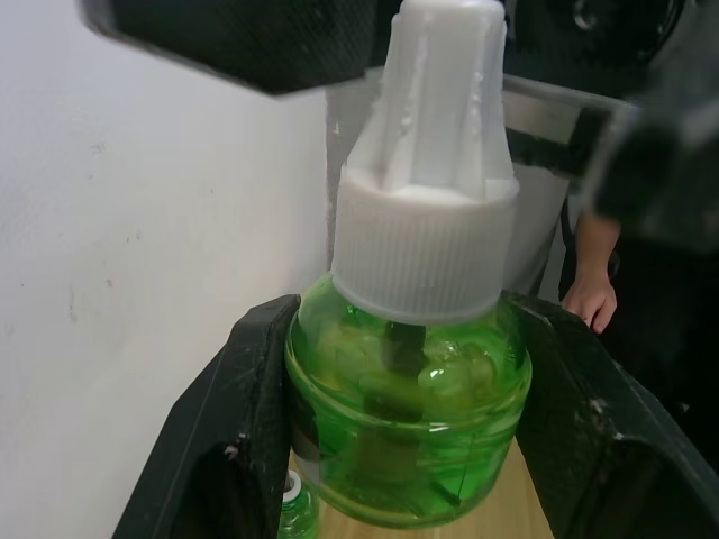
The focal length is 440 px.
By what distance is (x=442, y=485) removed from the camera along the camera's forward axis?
71 millimetres

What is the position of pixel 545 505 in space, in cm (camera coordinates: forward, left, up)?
(6.9, -3.0, -3.8)

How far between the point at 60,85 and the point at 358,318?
23.5cm

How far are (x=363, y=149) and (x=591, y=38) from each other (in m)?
0.066

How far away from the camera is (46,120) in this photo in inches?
8.38

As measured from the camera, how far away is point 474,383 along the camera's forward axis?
0.218ft

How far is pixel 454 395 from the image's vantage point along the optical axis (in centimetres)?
6.6

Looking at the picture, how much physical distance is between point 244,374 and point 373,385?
0.019 m

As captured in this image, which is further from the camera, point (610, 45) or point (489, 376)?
point (610, 45)

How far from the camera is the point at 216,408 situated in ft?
0.199

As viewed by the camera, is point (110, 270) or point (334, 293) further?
point (110, 270)

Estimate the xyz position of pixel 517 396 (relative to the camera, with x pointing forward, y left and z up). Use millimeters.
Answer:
(69, -25, -20)

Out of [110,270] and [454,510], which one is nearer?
[454,510]

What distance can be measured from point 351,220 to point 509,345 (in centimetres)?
3.3

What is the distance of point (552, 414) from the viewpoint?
0.222 ft

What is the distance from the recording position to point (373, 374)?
0.066m

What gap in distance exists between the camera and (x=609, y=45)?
9.1 cm

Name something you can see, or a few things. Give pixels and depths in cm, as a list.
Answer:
- green liquid bottle (407, 431): 6.4 cm
